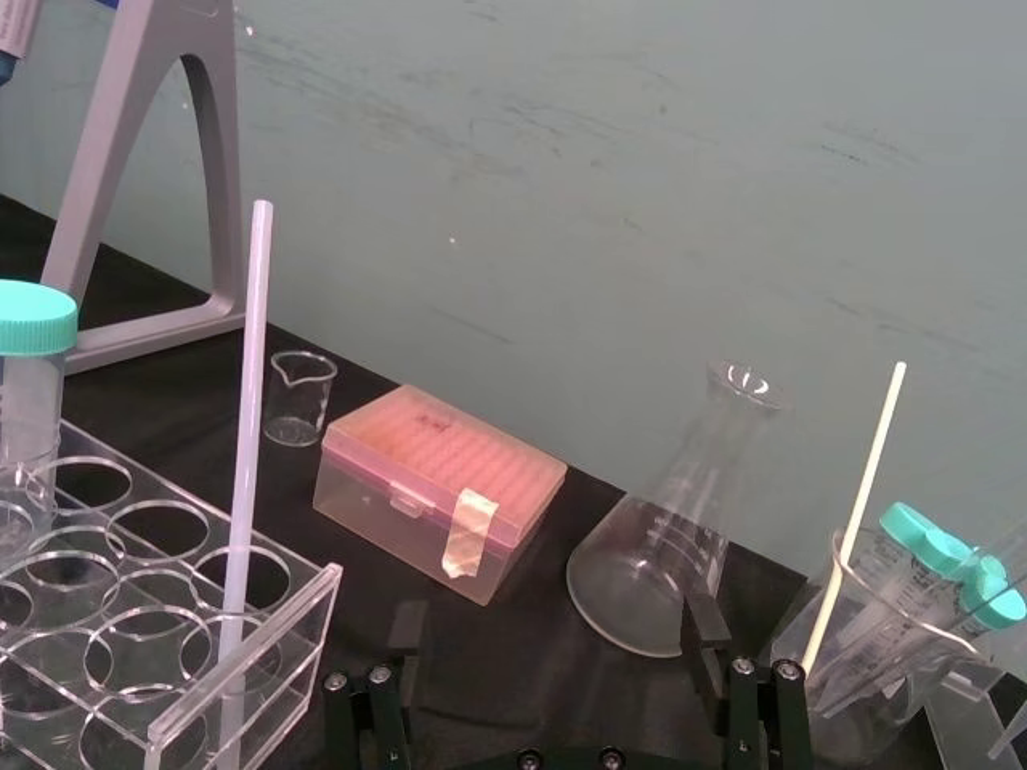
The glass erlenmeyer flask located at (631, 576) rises 14.5 centimeters from the table.
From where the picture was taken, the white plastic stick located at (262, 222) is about 22.5 centimeters away.
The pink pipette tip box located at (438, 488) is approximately 11.8 centimeters in width.
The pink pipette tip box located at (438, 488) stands 5.5 centimeters high.
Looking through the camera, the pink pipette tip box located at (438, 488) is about 31.3 centimeters away.
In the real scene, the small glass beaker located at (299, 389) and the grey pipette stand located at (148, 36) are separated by 20.3 centimeters, point to point.
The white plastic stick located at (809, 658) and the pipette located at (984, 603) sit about 8.1 centimeters from each other.
